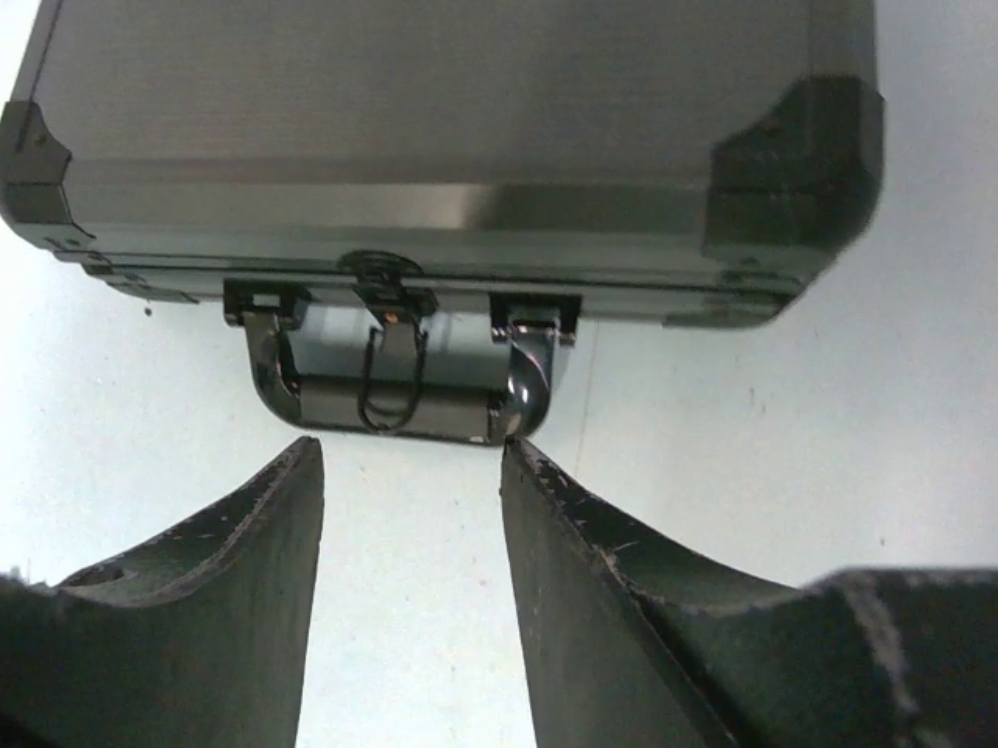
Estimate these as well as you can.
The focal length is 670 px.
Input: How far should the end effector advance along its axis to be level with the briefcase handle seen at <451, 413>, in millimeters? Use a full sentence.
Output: For the fingertips to be even with the briefcase handle seen at <451, 413>, the arm must advance 90 mm.
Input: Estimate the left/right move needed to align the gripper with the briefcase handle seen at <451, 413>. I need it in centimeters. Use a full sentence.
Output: The horizontal offset in the image from the tool tip to the briefcase handle seen at <451, 413> is 1.6 cm right.
